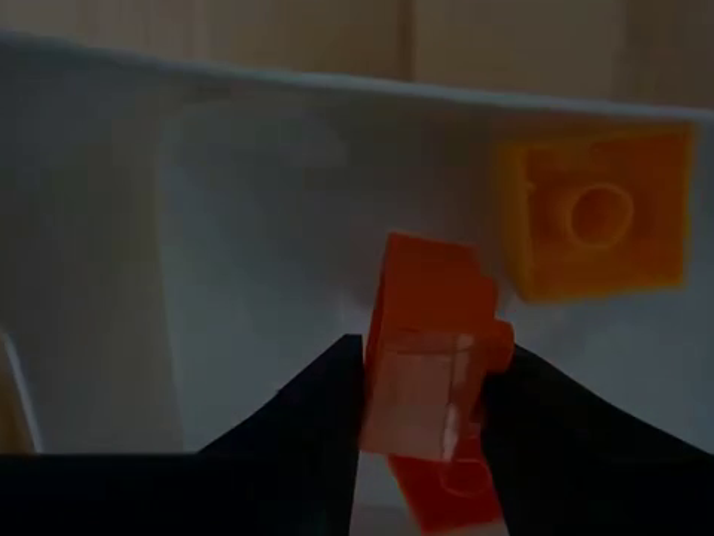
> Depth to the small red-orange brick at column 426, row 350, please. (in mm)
approximately 82 mm
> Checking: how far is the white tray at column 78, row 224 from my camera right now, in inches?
approximately 5.2 in
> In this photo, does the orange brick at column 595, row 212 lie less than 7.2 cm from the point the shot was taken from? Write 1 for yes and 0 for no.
0
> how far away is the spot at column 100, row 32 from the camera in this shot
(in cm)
approximately 11.4 cm
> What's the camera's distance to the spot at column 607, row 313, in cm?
approximately 13.4 cm
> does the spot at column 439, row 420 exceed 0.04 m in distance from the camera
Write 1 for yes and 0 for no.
1
